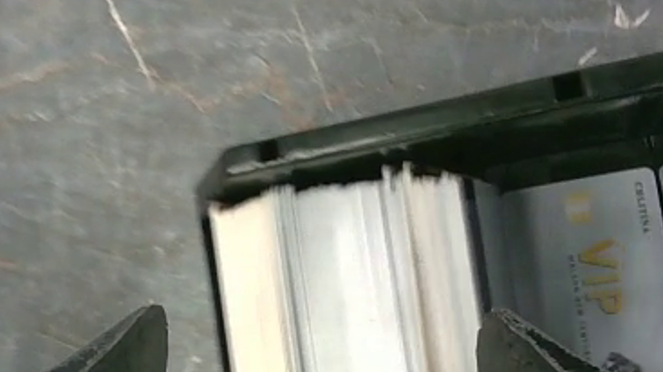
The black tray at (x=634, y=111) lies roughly 11.7 centimetres from the fingertips.
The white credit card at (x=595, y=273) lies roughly 14.9 centimetres from the fingertips.
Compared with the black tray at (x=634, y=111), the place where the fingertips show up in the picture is lower.
